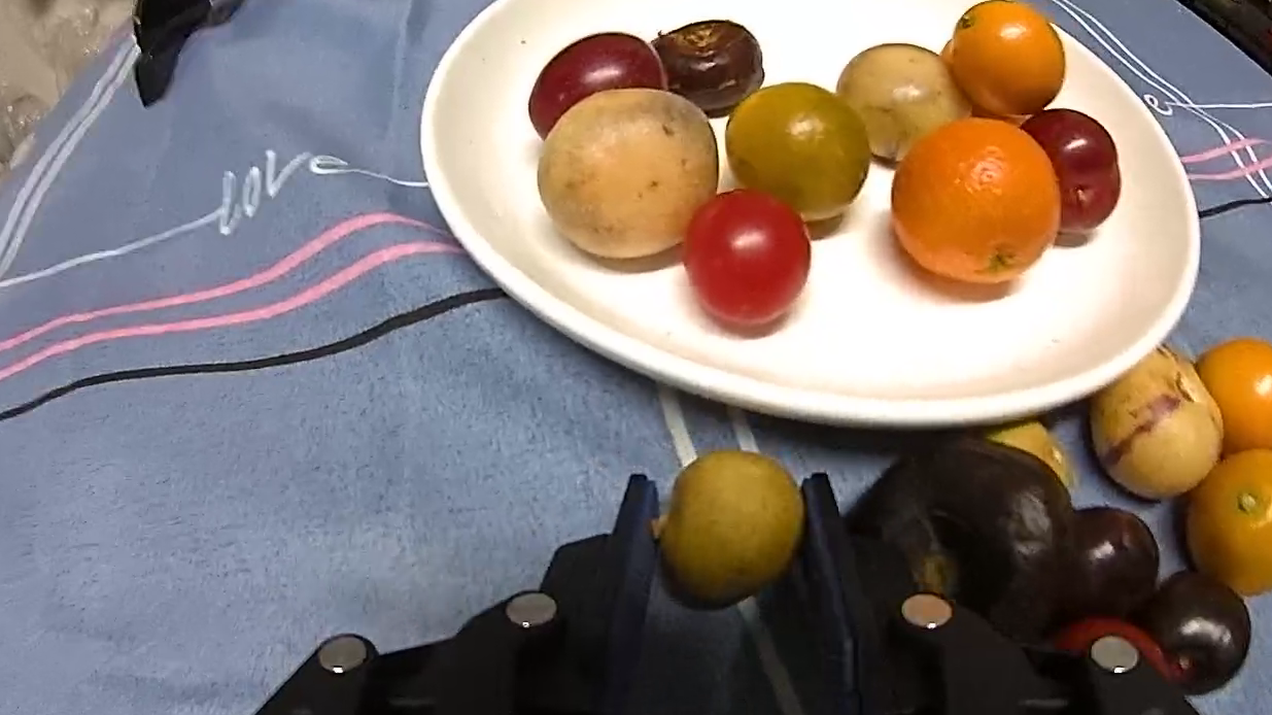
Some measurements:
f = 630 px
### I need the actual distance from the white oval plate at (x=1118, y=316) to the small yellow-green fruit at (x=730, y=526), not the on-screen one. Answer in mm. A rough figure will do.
approx 121 millimeters

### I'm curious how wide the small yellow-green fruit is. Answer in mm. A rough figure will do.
Something like 25 millimeters.

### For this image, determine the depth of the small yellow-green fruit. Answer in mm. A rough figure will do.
Roughly 106 millimeters.

